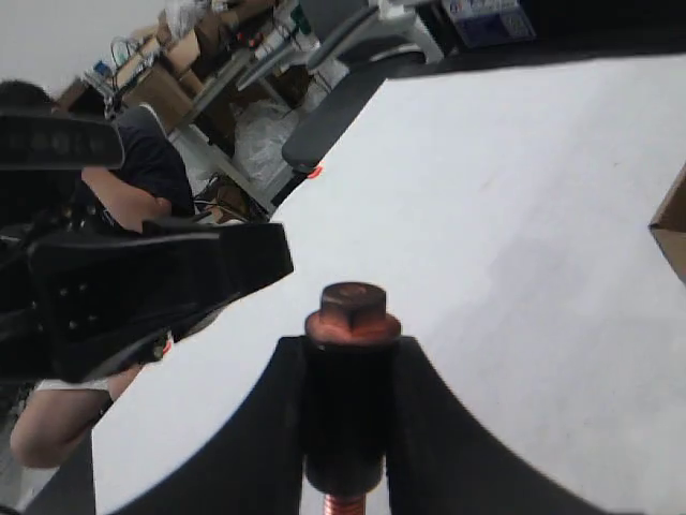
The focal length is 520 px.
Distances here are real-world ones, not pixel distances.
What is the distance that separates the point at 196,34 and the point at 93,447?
199.7cm

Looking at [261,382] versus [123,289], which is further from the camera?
[123,289]

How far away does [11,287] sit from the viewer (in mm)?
148

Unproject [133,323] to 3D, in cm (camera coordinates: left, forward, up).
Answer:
(6.6, 16.2, -2.7)

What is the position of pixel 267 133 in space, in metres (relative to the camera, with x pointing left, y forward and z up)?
(0.384, 2.493, 0.482)

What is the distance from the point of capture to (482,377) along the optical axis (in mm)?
327

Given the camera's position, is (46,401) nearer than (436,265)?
No

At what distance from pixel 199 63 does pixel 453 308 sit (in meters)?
2.15

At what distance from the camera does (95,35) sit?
3.29 m

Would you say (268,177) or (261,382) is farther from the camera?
(268,177)

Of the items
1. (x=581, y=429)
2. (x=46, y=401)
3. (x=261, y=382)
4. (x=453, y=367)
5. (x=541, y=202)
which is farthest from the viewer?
(x=46, y=401)

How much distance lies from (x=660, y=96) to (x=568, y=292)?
0.553 feet

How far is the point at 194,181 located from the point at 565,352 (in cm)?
251.2

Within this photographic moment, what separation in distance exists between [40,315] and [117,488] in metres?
0.47

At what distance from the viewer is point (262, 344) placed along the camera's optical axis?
523 mm

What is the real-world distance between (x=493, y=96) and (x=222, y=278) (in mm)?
441

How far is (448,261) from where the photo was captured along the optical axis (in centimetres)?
41.8

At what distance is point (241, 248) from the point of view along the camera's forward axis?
160 millimetres

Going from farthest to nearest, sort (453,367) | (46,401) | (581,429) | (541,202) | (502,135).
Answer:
(46,401) > (502,135) > (541,202) > (453,367) > (581,429)

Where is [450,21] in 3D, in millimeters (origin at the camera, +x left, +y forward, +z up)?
(-131, 678, 273)

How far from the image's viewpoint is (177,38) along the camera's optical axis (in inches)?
91.22

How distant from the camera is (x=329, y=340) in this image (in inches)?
3.98

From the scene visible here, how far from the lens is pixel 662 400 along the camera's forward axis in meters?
0.25
